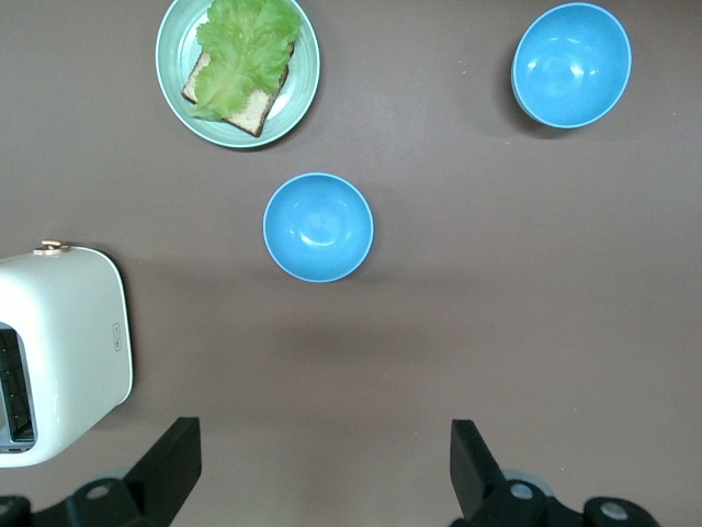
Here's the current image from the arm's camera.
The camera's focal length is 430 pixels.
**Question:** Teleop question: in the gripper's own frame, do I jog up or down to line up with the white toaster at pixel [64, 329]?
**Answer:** Shift down.

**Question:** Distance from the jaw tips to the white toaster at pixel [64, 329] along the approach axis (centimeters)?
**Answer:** Close to 29.7 cm.

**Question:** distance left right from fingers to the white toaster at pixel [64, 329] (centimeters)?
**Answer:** Maybe 31.0 cm left.

